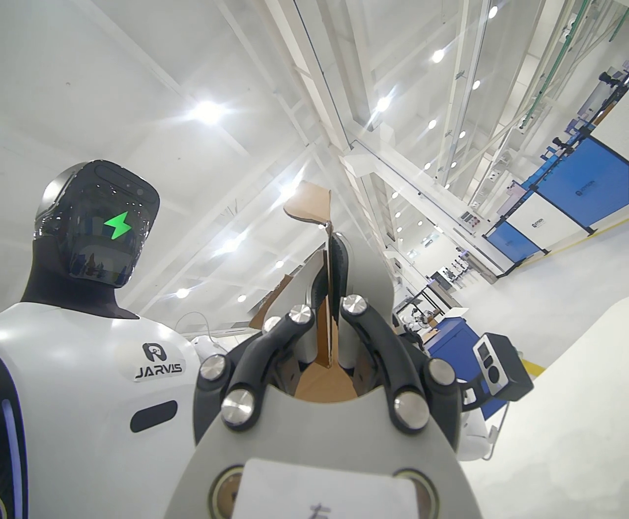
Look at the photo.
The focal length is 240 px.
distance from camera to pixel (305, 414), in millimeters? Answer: around 58 mm
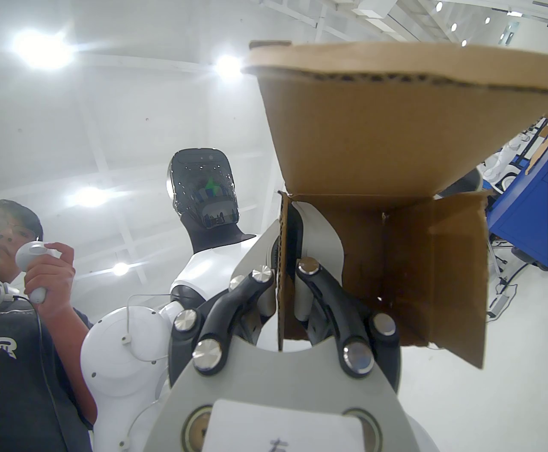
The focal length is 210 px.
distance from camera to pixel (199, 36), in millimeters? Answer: around 3150 mm
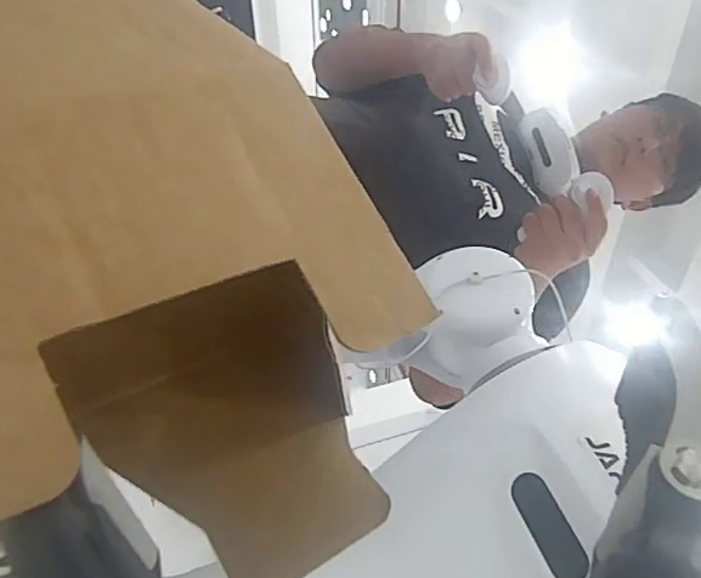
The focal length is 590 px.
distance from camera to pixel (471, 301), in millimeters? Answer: around 554 mm
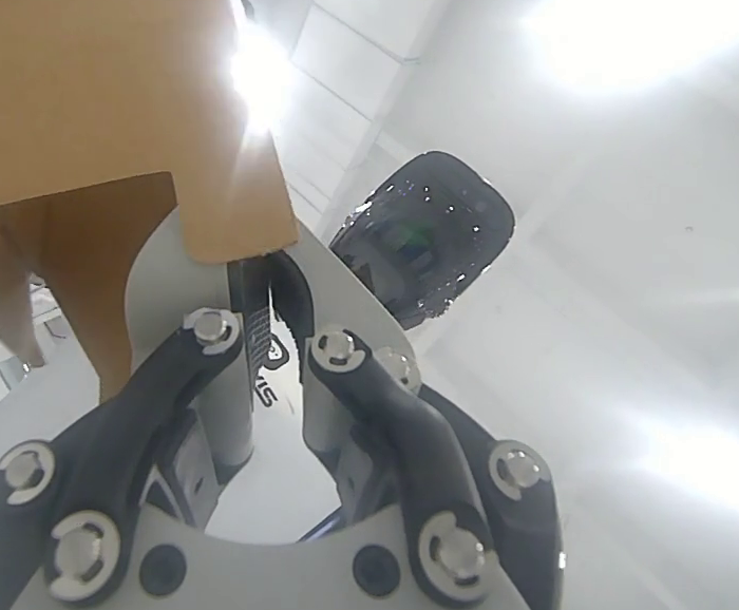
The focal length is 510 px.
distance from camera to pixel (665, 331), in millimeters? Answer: around 4094 mm
